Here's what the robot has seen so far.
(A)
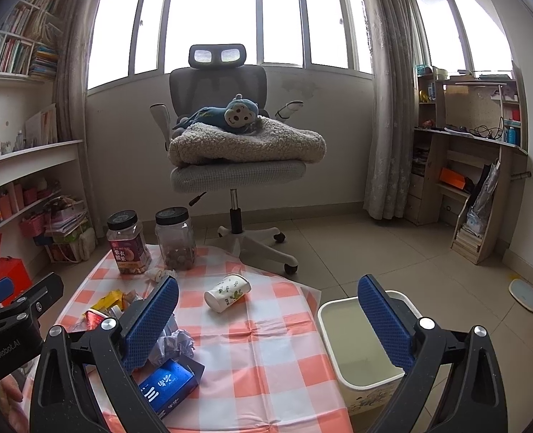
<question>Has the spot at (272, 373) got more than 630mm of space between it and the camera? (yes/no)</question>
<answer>no</answer>
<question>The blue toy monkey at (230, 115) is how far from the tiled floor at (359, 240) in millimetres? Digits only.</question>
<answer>996</answer>
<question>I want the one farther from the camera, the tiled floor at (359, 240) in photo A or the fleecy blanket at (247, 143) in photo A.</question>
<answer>tiled floor</answer>
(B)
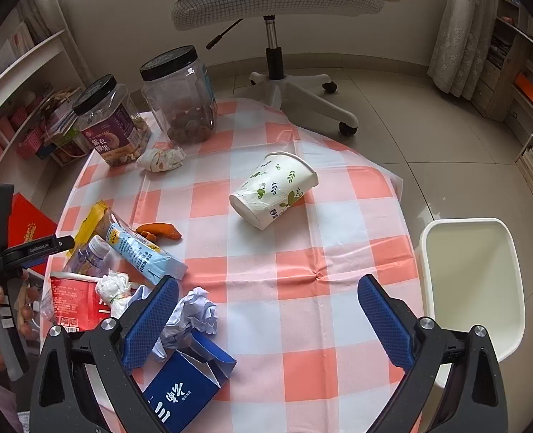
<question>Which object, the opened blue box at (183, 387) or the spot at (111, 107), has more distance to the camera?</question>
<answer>spot at (111, 107)</answer>
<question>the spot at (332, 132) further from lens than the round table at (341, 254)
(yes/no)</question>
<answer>yes</answer>
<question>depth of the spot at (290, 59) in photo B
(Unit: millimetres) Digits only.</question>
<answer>964</answer>
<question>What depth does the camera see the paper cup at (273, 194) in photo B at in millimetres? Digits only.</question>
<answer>225</answer>
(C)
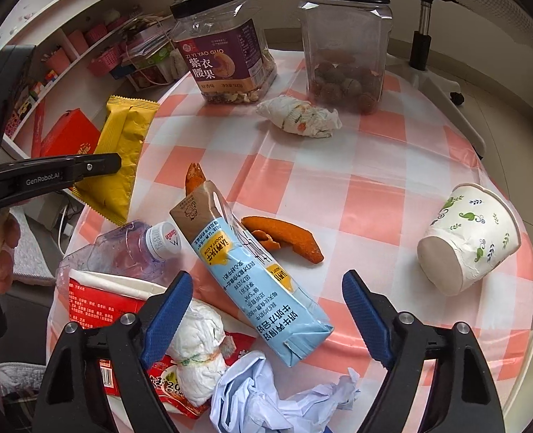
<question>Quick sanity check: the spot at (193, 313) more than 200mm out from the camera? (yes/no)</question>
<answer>no</answer>
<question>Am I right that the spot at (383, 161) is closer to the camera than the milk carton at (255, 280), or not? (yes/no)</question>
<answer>no</answer>
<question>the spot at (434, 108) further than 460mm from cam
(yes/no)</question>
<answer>no</answer>
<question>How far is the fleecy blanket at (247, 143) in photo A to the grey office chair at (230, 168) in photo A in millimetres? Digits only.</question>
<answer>97</answer>
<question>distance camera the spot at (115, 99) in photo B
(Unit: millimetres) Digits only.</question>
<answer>269</answer>
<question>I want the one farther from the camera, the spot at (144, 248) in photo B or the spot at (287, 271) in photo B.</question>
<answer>spot at (287, 271) in photo B</answer>
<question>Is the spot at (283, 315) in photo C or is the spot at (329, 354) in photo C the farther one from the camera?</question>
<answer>spot at (329, 354) in photo C</answer>
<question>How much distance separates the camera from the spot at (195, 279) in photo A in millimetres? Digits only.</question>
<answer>536</answer>
